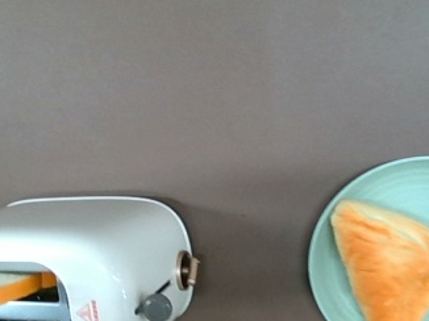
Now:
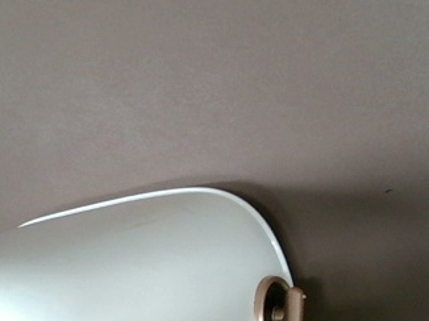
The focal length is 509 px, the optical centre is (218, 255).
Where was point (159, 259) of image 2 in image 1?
[140, 236]
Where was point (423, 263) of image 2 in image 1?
[255, 252]
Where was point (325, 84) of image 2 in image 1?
[221, 159]
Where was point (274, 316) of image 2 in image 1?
[183, 270]
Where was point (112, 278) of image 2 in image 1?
[124, 242]
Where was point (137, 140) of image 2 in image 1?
[110, 163]
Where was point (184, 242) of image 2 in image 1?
[148, 229]
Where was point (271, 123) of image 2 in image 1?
[191, 171]
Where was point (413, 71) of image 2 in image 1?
[261, 163]
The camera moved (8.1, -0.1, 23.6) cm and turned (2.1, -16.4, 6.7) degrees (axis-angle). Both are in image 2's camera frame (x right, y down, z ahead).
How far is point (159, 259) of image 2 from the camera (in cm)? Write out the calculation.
Match in image 1: (140, 236)
Lens distortion: small
With the camera's turn undone = (140, 236) rotated by (-2.1, 16.4, -6.7) degrees = (286, 255)
Parallax in x = 286 - 159 = 127 px
Pixels from centre = 286 - 218 = 68 px
Depth = (focal length * move right - pixels from centre * move ahead) / parallax = (509 * 8.1 - 68 * 23.6) / 127 = (4122.9 - 1604.8) / 127 = 2518.1 / 127 = 19.8 cm
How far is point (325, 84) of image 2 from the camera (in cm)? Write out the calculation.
Match in image 1: (221, 159)
Lens distortion: small
With the camera's turn undone = (221, 159) rotated by (-2.1, 16.4, -6.7) degrees = (359, 166)
Parallax in y = 166 - 84 = 82 px
Pixels from centre = 166 - 255 = -89 px
Depth = (focal length * move down - pixels from centre * move ahead) / parallax = (509 * (-0.1) - (-89) * 23.6) / 82 = (-50.9 - (-2100.4)) / 82 = 2049.5 / 82 = 25.0 cm
